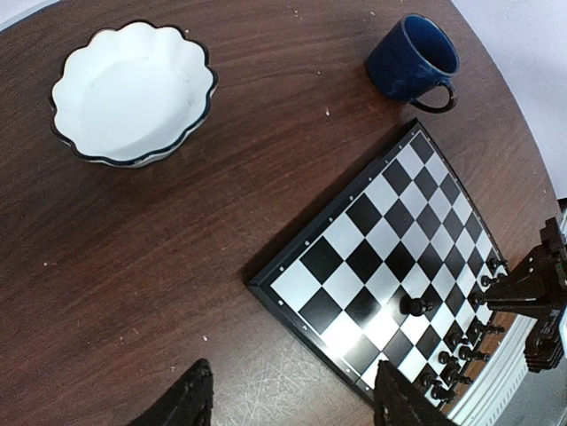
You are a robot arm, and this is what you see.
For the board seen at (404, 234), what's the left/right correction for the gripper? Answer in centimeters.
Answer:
Right: 11.4 cm
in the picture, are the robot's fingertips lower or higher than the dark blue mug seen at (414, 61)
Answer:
Lower
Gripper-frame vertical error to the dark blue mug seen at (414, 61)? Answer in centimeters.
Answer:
Up: 13.1 cm
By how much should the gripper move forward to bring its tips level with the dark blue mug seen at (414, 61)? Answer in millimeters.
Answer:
Roughly 254 mm
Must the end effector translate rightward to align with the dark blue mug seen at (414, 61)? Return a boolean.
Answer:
True
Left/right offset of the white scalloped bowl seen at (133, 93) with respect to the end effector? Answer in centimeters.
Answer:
Left: 14.7 cm
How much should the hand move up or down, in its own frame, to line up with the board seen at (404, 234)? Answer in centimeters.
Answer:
Down: 4.7 cm
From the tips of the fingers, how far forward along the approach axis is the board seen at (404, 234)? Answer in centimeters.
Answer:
Roughly 20.2 cm
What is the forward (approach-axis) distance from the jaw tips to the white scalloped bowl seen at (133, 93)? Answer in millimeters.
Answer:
Roughly 193 mm
